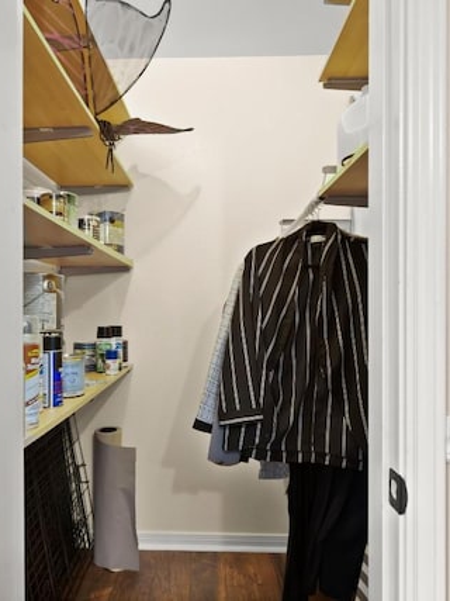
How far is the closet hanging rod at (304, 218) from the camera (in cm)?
168.3
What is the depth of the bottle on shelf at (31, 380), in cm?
100.0
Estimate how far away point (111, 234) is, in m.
1.991
